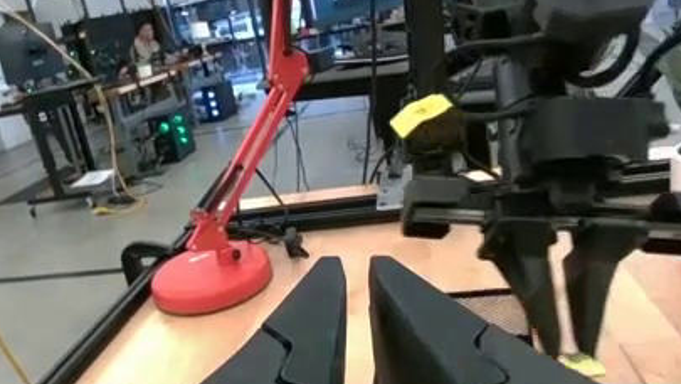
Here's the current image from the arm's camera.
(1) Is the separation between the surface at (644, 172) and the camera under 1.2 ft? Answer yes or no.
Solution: no
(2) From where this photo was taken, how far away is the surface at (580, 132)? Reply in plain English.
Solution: 0.9 ft, roughly.
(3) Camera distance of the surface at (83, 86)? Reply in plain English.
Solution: 12.8 ft, roughly.
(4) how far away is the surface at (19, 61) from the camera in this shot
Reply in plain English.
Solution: It's 11.7 ft away.
